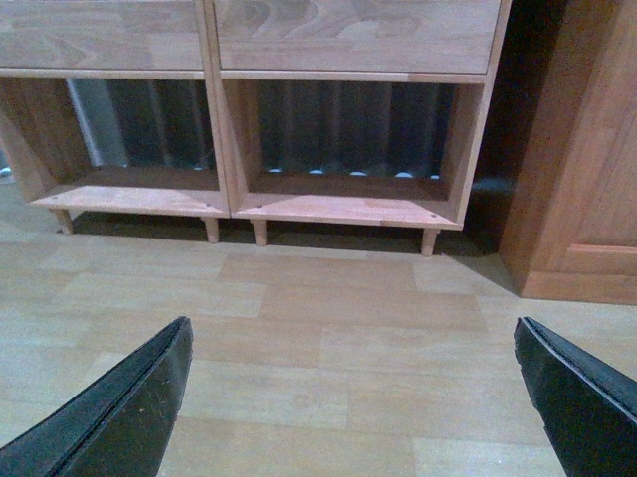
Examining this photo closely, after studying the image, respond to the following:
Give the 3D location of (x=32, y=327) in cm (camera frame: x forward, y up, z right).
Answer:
(82.6, -17.7, -60.3)

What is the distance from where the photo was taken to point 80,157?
4.175 ft

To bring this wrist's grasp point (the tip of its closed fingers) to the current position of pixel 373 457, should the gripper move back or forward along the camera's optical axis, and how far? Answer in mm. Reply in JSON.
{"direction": "forward", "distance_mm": 509}

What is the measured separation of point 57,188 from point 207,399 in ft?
3.00

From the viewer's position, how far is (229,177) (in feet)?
3.42

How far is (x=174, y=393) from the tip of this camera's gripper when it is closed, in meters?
0.04

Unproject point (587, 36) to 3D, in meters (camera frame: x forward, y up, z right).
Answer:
(0.705, 0.373, 0.484)

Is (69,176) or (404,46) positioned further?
(69,176)

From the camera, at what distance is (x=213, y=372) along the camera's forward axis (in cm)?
73.9

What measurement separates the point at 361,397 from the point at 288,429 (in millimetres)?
140

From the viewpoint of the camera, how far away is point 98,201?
1139 millimetres

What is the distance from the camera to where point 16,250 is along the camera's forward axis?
1054 millimetres

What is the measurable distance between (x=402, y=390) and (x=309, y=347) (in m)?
0.20

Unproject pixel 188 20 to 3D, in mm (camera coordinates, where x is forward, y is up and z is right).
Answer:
(829, 472, -275)

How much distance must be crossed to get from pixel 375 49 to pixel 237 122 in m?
0.41

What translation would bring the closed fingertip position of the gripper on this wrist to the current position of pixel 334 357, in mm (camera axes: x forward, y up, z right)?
(671, -200, 24)

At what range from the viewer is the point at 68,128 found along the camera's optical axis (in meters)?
1.21

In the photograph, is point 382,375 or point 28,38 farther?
point 28,38

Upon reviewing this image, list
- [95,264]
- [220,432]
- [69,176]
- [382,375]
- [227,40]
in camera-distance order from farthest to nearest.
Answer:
1. [69,176]
2. [95,264]
3. [227,40]
4. [382,375]
5. [220,432]

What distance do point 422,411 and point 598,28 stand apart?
73.2cm

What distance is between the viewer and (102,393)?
0.07 metres

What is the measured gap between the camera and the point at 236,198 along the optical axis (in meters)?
1.10

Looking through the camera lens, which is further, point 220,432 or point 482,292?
point 482,292

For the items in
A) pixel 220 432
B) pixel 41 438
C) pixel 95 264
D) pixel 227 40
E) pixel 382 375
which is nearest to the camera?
pixel 41 438

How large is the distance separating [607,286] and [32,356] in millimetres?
1234

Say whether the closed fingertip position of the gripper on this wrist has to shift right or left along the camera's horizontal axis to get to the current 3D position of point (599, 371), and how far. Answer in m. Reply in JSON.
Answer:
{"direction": "right", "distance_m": 0.048}

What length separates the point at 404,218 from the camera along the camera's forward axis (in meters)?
1.08
